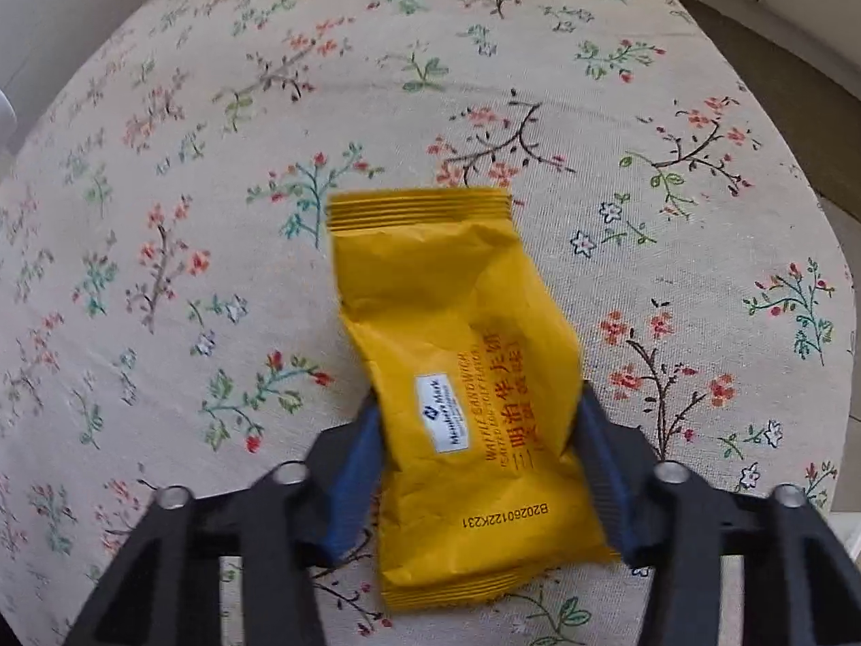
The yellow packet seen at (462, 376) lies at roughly 4.5 inches from the camera.
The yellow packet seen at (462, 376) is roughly 2.1 inches across.
